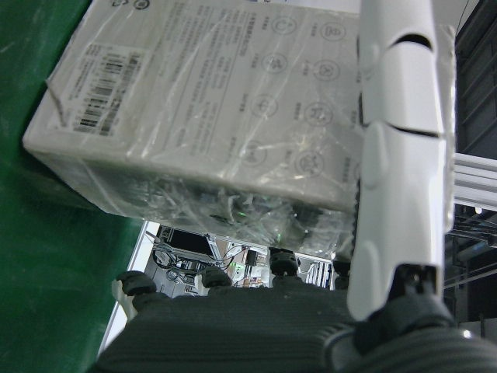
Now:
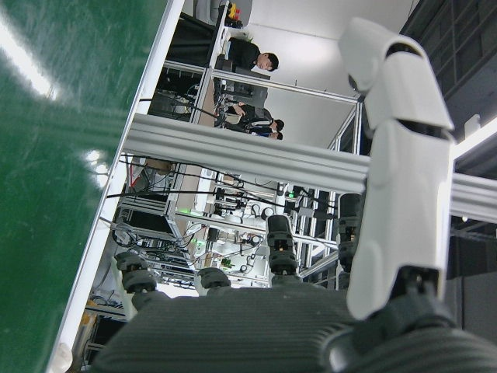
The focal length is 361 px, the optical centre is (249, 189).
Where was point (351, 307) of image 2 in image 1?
on the gripper
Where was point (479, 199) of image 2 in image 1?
out of view
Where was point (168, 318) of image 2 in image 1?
on the gripper
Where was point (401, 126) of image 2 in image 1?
moved
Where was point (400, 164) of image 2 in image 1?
moved
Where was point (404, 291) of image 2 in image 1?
on the gripper
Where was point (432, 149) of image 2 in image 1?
moved
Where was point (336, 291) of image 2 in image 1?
on the gripper
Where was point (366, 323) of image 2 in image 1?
on the gripper
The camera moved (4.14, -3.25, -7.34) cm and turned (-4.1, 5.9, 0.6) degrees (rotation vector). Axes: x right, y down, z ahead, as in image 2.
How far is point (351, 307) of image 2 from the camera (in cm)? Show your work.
Match in image 1: it moves with the camera, so can't triangulate
Depth ~ 10.0 cm
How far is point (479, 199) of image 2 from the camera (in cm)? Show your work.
Match in image 1: out of view, so can't triangulate
Depth ~ 54.7 cm
